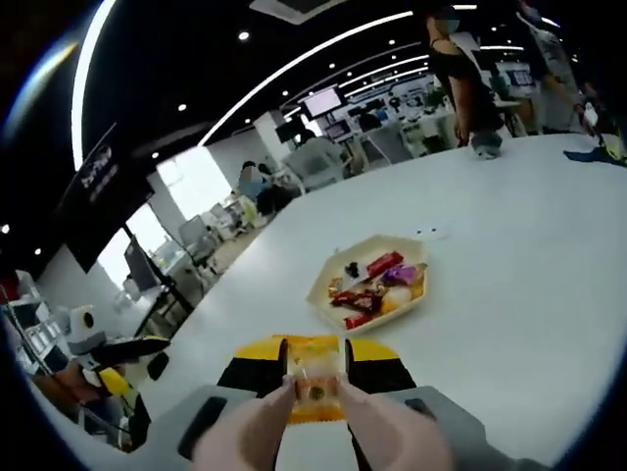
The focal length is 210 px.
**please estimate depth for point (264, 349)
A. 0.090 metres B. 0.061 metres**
A

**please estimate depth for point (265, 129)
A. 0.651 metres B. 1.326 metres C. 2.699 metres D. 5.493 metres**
D

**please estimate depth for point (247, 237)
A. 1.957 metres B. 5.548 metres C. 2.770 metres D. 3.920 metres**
D

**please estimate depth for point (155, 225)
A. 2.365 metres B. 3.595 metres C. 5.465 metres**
B

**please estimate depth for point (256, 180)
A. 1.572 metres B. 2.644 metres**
B

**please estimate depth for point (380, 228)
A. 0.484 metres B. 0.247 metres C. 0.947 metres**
A

